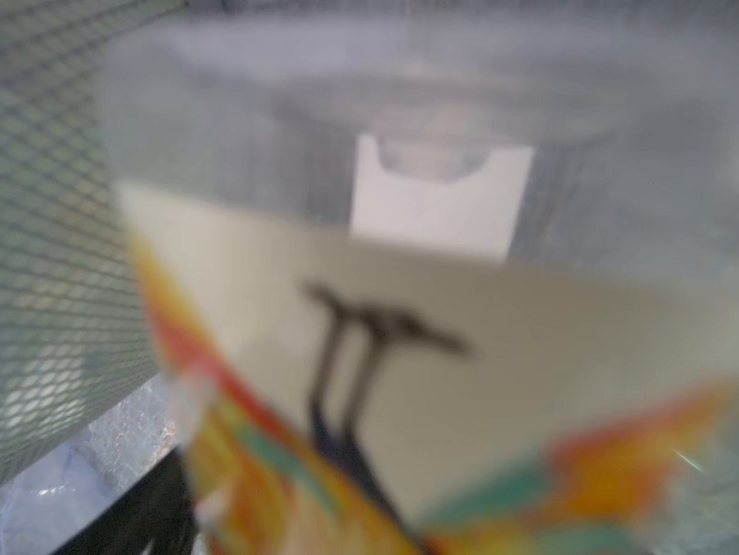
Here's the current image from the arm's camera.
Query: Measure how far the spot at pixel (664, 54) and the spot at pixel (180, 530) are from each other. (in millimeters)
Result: 149 millimeters
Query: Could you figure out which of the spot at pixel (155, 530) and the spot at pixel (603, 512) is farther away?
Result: The spot at pixel (603, 512)
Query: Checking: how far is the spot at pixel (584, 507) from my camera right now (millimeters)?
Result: 88 millimeters
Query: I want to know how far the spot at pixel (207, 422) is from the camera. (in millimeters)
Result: 92 millimeters
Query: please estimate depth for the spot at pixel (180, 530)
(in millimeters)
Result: 77 millimeters
